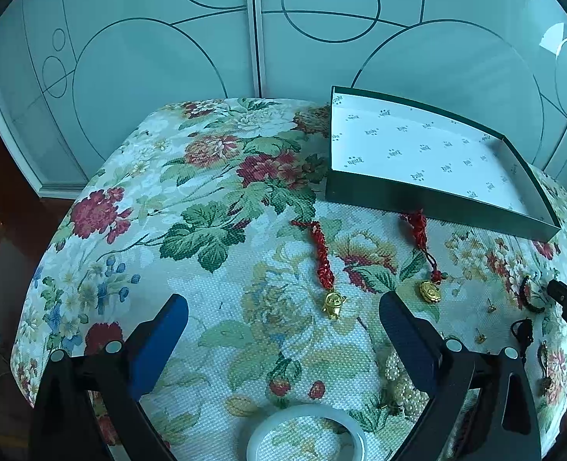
| which farther point [210, 92] vs point [159, 180] | Point [210, 92] |
| point [223, 37] depth (from camera) | 30 centimetres |
| depth of point [298, 272] | 17 centimetres |
| nearer of point [295, 332] and point [344, 246] | Point [295, 332] |
| point [344, 246] to point [295, 332] straight line | 8 centimetres |
| point [247, 325] depth from viewpoint | 15 centimetres |
| point [247, 325]–point [159, 180] distance | 19 centimetres |
